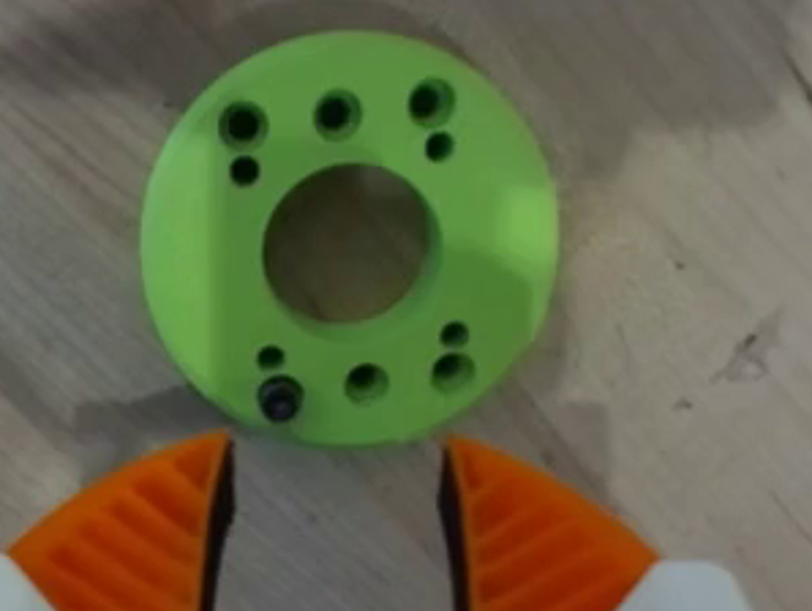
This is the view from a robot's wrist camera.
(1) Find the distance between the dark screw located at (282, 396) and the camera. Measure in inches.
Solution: Roughly 8.6in.
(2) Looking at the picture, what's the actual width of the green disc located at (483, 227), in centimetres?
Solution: I'd say 8.8cm.
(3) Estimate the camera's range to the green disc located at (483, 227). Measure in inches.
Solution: That's 8.2in.
